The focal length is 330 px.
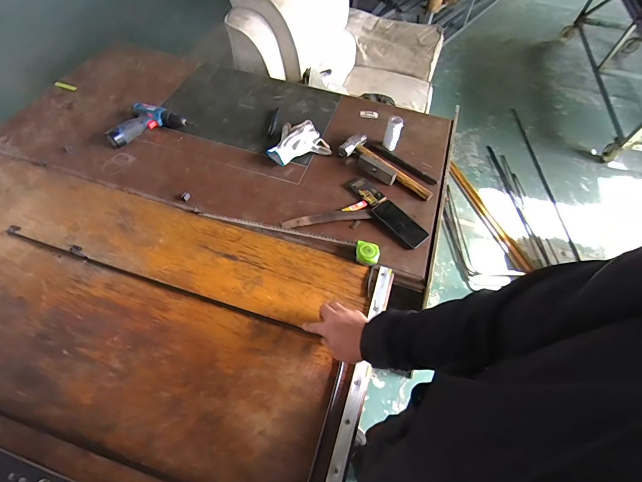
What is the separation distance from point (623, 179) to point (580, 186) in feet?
1.034

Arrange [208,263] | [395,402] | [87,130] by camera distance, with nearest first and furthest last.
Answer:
[208,263] → [87,130] → [395,402]

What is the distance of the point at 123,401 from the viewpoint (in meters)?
0.637

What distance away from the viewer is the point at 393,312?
57.7cm

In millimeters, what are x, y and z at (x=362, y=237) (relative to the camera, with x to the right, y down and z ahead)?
(111, -8, 883)

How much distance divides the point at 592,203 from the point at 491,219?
2.063ft

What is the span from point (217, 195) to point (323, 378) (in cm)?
55.9

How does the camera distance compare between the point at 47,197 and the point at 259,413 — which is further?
the point at 47,197

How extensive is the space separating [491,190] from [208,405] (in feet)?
6.450

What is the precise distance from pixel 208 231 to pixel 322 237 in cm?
29.9

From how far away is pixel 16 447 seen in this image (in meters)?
0.582

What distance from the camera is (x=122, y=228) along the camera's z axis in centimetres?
86.1

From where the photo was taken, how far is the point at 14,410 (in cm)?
61.8

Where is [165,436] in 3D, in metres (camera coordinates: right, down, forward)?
(-0.293, 0.369, 0.610)

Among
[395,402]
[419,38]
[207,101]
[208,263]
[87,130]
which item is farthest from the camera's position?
[419,38]

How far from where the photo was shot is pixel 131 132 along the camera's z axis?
3.304ft

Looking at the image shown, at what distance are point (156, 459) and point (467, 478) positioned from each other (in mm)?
587

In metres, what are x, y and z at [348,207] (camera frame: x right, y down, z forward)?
(0.077, -0.093, 0.921)

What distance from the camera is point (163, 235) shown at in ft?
2.806

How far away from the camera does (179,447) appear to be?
0.601m

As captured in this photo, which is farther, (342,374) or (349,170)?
(349,170)

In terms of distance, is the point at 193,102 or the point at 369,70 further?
the point at 369,70

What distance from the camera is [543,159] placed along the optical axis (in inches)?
86.71
